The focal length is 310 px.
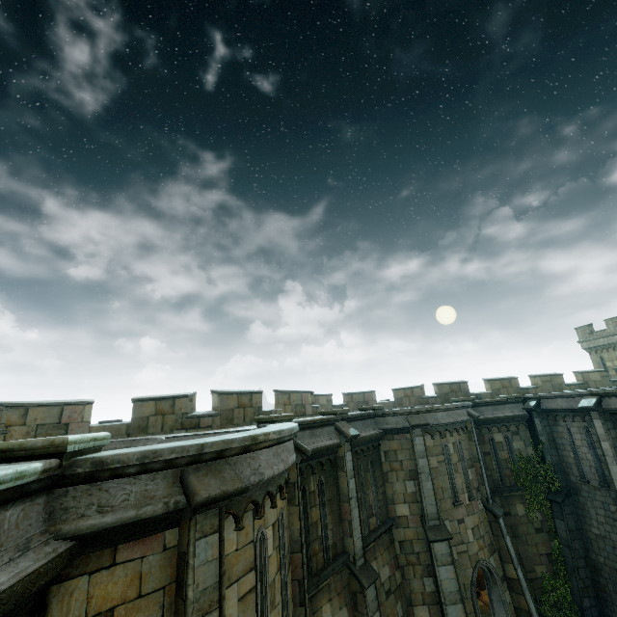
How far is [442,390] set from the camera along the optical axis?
21.5 meters

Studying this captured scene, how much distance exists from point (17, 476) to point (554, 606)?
2246 cm

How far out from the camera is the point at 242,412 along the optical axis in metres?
13.2

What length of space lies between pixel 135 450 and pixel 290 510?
5.05 meters

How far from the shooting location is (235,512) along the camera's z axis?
5.08 m

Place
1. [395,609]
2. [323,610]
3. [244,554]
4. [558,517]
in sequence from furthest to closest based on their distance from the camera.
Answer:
[558,517]
[395,609]
[323,610]
[244,554]

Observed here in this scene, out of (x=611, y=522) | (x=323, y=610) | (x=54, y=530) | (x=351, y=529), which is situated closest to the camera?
(x=54, y=530)

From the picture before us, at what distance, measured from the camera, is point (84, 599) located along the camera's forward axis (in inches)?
143

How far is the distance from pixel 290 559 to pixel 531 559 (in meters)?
15.5

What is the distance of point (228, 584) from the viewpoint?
4.79 m

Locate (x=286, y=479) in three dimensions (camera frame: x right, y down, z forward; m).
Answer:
(-0.50, 3.98, 7.17)

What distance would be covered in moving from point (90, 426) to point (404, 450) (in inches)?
509

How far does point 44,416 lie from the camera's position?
34.6 feet

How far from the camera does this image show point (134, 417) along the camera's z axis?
39.0 ft

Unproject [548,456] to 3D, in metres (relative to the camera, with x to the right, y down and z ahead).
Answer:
(12.89, 7.96, 16.59)

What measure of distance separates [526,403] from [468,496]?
6.97m

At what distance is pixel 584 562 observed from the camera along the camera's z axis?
48.9 ft

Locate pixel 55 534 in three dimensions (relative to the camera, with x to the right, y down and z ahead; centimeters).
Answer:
(-284, 253, 346)

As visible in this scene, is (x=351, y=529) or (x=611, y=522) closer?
(x=351, y=529)

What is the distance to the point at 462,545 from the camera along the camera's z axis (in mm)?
13227

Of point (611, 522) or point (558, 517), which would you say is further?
point (558, 517)

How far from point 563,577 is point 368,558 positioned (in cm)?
1121
